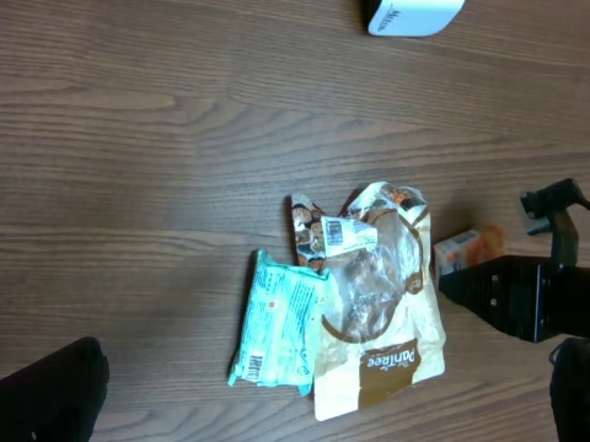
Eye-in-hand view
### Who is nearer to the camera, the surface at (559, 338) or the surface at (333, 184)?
The surface at (333, 184)

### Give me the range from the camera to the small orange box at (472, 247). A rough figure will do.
Approx. 0.41 metres

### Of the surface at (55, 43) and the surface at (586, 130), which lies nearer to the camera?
The surface at (55, 43)

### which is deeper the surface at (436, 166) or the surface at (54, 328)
The surface at (436, 166)

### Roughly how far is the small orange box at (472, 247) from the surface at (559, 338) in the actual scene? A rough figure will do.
Approx. 0.19 metres

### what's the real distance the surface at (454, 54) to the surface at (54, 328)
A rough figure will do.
Approx. 0.48 metres

